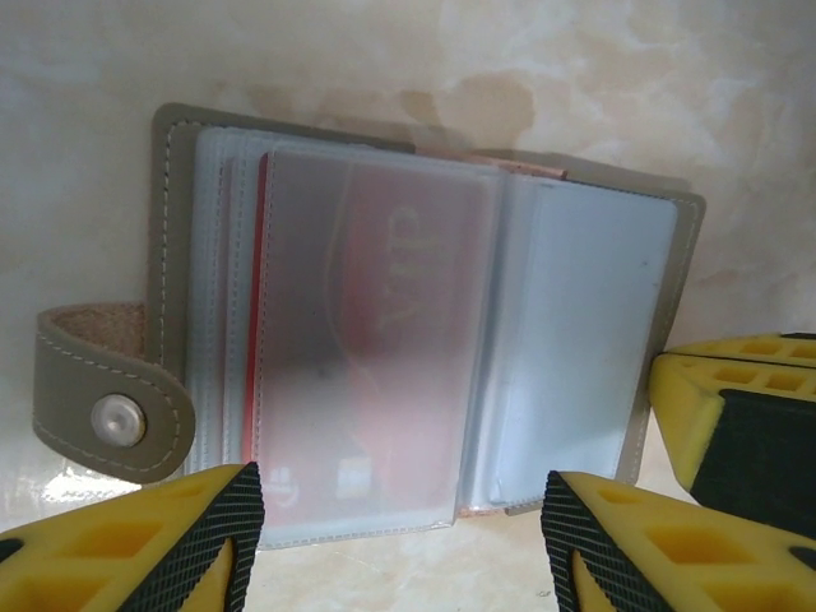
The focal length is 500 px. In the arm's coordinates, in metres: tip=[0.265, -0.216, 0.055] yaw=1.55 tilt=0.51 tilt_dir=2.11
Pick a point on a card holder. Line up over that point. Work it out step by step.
Card holder: pixel (400, 328)
Going straight down, the gripper lands at: (345, 425)
Gap right in the image ≈ 0.015 m
Gap up in the image ≈ 0.023 m
Image right, in the arm's axes = (cos(yaw), sin(yaw)) = (cos(1.55), sin(1.55)) = (0.021, 1.000)
Image up, in the arm's axes = (-sin(yaw), cos(yaw)) = (-1.000, 0.021)
Move = gap right · image right + gap up · image up = 0.015 · (0.021, 1.000) + 0.023 · (-1.000, 0.021) = (-0.023, 0.015) m
New position = tip + move = (0.265, -0.216) + (-0.023, 0.015) = (0.242, -0.201) m
Distance to move = √((-0.023)² + 0.015²) = 0.027 m
Lined up already (within 0.02 m)? 0.027 ≥ 0.02, so no
